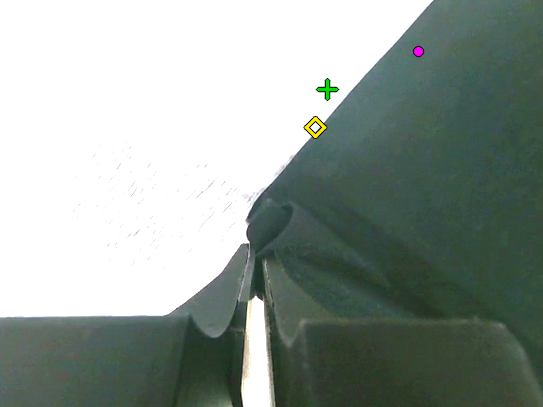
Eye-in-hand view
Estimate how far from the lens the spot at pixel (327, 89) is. 17.6 cm
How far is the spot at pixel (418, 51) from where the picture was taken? 17.2 cm
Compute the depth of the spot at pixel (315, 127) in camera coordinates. 18.2 cm
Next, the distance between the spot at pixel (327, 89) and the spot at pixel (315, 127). 1.9 cm
